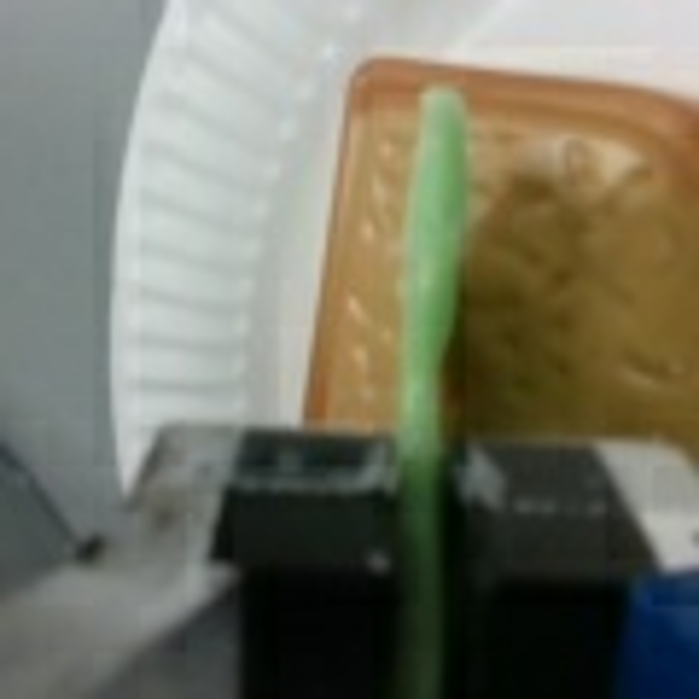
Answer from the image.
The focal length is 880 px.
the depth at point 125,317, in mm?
170

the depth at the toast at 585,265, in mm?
108

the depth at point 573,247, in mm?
109

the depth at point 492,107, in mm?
115

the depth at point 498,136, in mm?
114

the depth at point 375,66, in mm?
127

